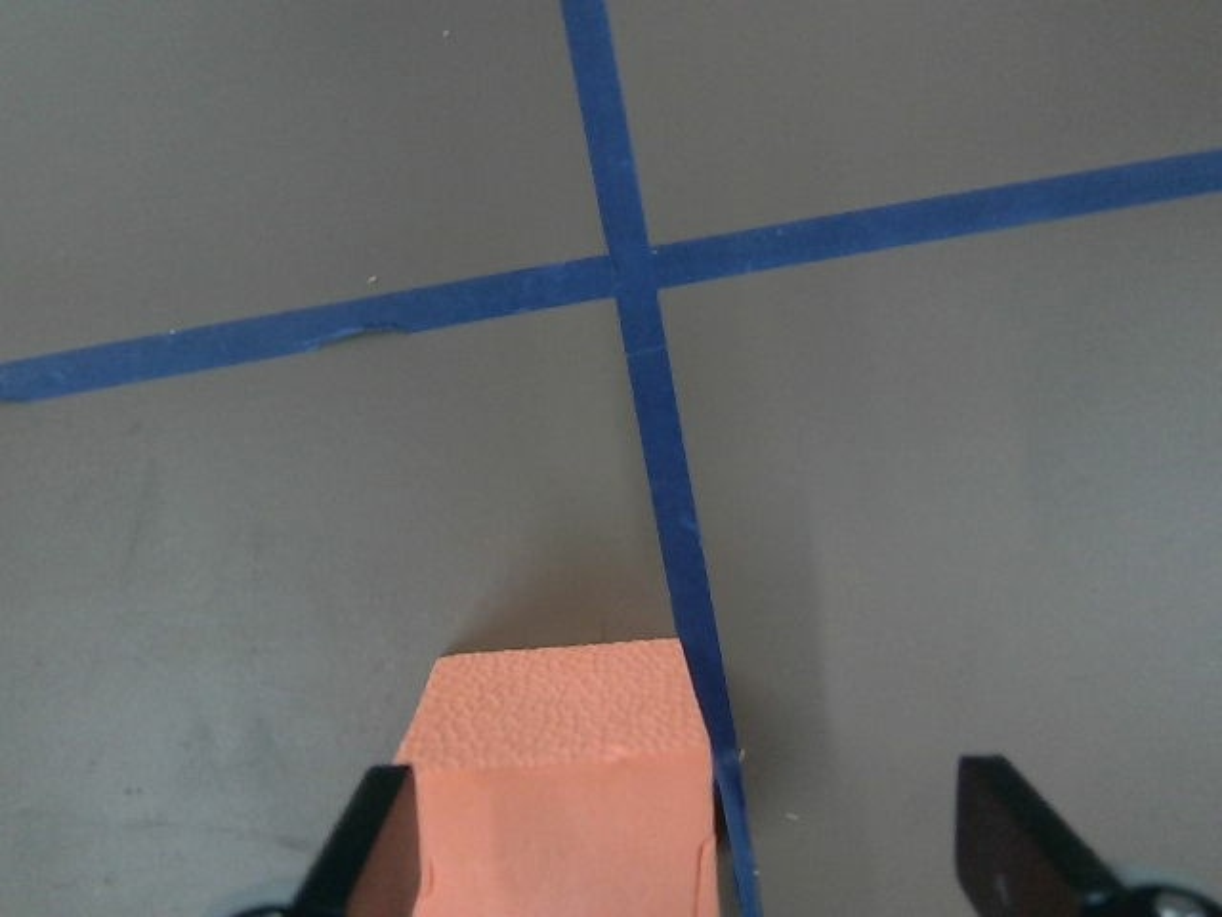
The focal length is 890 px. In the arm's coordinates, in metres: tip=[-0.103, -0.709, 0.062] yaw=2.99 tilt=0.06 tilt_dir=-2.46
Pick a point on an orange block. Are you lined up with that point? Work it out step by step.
Orange block: pixel (558, 759)
Going straight down, the gripper lands at: (680, 780)
Gap right in the picture ≈ -0.022 m
Gap up in the picture ≈ 0.005 m
Picture right, in the arm's axes = (cos(yaw), sin(yaw)) = (cos(2.99), sin(2.99)) = (-0.989, 0.151)
Picture up, in the arm's axes = (-sin(yaw), cos(yaw)) = (-0.151, -0.989)
Move = gap right · picture right + gap up · picture up = -0.022 · (-0.989, 0.151) + 0.005 · (-0.151, -0.989) = (0.021, -0.008) m
Goal = tip + move = (-0.103, -0.709) + (0.021, -0.008) = (-0.082, -0.717) m
Distance to move = √(0.021² + (-0.008)²) = 0.022 m
Lined up (within 0.02 m)? 0.022 ≥ 0.02, so no
